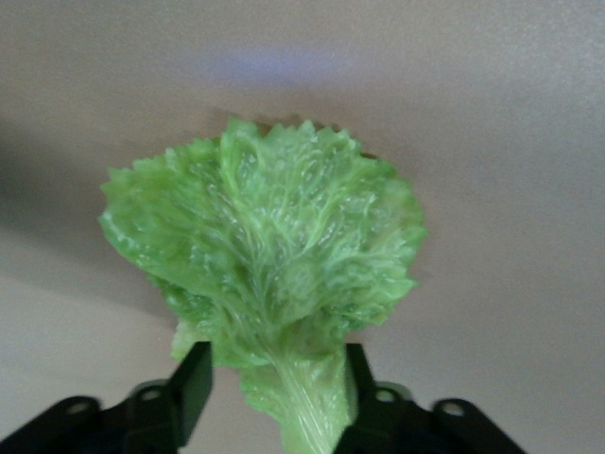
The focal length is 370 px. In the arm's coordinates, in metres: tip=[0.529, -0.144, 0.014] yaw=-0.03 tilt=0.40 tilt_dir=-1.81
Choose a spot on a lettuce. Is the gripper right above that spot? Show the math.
Lettuce: at (278, 240)
Going straight down, the gripper lands at: (280, 361)
Error right in the picture ≈ 0.001 m
Error up in the picture ≈ 0.064 m
Picture right, in the arm's axes = (cos(yaw), sin(yaw)) = (cos(-0.03), sin(-0.03)) = (1.000, -0.030)
Picture up, in the arm's axes = (-sin(yaw), cos(yaw)) = (0.030, 1.000)
Move = error right · picture right + error up · picture up = 0.001 · (1.000, -0.030) + 0.064 · (0.030, 1.000) = (0.003, 0.064) m
Goal = tip + move = (0.529, -0.144) + (0.003, 0.064) = (0.532, -0.080) m
Length of the move = √(0.003² + 0.064²) = 0.064 m
Lined up (within 0.02 m)? 0.064 ≥ 0.02, so no
